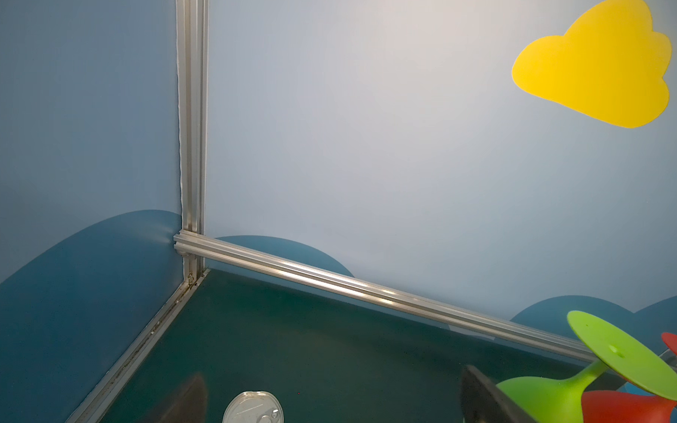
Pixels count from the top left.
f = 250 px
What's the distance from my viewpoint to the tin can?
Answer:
approximately 28.8 centimetres
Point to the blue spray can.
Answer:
blue spray can not visible
